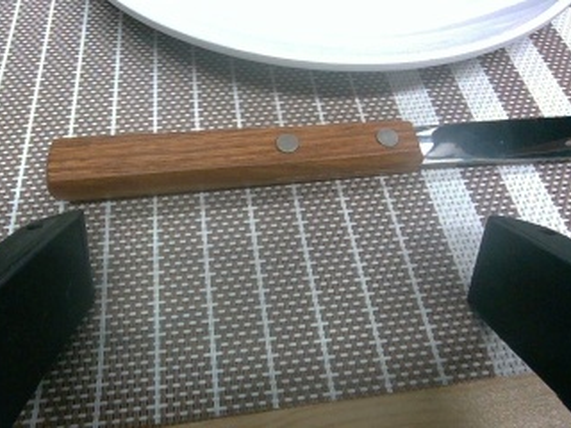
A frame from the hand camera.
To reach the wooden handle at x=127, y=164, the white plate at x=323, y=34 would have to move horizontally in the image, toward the left.
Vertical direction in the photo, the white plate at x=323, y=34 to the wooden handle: down.
